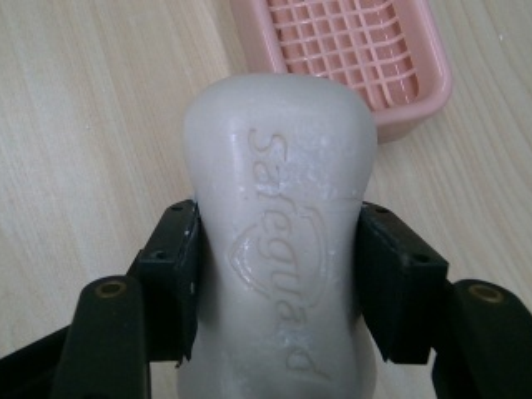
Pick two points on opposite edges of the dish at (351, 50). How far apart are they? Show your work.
True span ≈ 9.4 cm
Edge pixels: (248, 71), (449, 71)
Apparent span = 449 - 248 = 201 px
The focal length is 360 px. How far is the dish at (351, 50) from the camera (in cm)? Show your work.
Depth = focal length × true span / apparent span = 360 × 9.4 / 201 = 16.8 cm
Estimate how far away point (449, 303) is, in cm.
6.2
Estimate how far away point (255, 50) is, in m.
0.176
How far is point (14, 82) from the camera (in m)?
0.181
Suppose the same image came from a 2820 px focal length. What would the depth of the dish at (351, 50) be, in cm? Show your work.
Depth = focal length × true span / apparent span = 2820 × 9.4 / 201 = 131.9 cm
